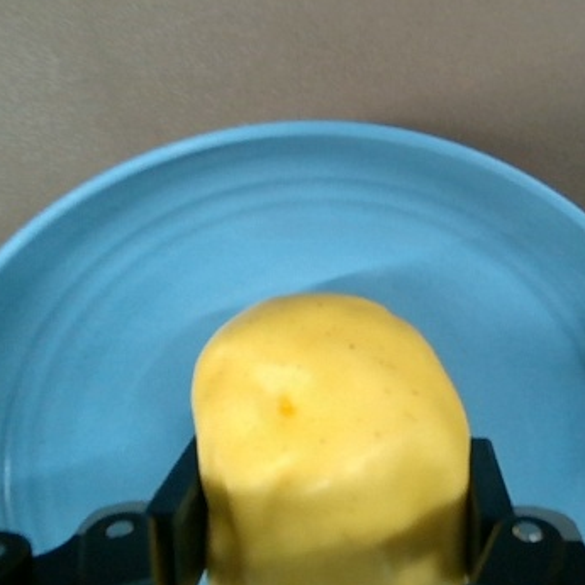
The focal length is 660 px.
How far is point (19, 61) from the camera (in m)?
0.159
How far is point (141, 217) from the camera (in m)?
0.156
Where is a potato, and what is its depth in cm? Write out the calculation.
Position in the image: (329, 458)
Endpoints: (199, 464), (468, 464)
Size in pixels = 468 − 199 = 269 px
Actual size ≈ 5.6 cm
Distance from the camera = focal length × actual size / size in pixels = 660 × 5.6 / 269 = 13.7 cm
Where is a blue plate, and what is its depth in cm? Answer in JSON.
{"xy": [99, 331], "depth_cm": 16.6}
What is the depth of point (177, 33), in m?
0.160
